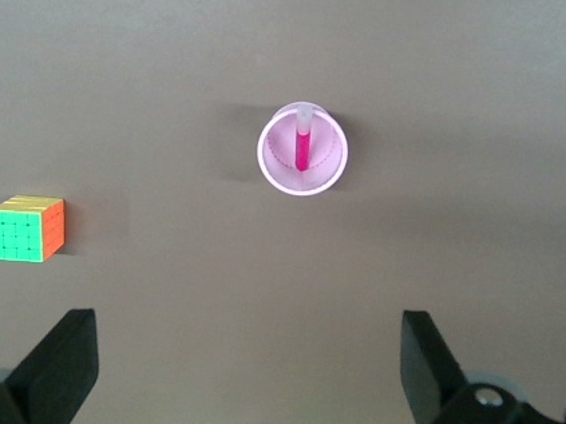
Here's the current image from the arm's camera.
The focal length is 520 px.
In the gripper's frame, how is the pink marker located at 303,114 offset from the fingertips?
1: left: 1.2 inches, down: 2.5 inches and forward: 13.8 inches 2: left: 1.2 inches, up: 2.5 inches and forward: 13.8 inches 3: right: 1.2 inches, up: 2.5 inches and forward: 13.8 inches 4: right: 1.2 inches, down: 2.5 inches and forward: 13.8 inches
3: right: 1.2 inches, up: 2.5 inches and forward: 13.8 inches

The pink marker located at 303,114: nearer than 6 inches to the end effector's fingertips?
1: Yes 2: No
2: No

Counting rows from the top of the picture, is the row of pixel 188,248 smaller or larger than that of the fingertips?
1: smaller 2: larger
1: smaller

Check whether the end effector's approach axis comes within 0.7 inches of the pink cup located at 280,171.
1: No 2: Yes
2: Yes

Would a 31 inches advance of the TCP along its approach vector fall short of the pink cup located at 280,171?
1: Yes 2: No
2: No

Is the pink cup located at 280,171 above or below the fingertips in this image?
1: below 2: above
2: above

